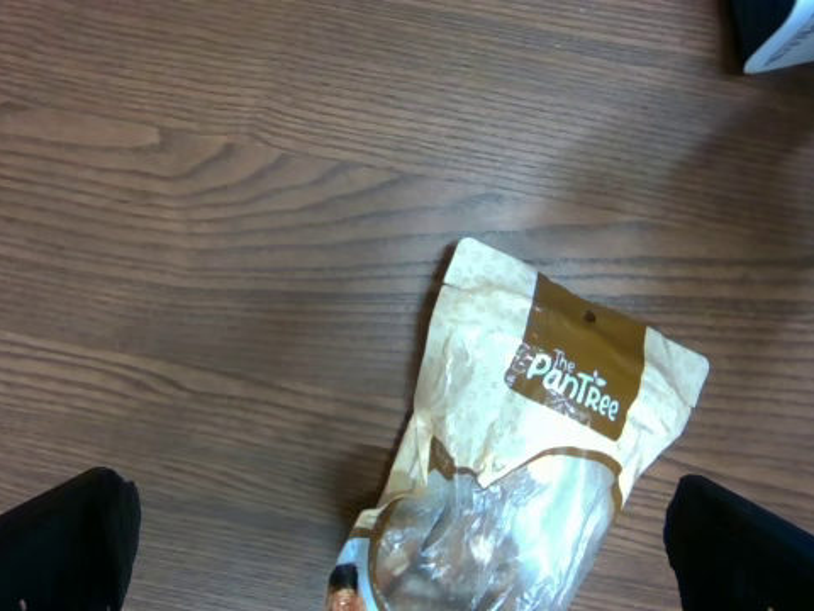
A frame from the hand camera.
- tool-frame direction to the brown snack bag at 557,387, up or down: Down.
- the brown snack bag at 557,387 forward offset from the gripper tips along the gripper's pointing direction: 5.8 inches.
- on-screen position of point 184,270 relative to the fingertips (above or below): Above.
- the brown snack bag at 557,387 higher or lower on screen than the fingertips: Higher.
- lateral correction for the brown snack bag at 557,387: Right.
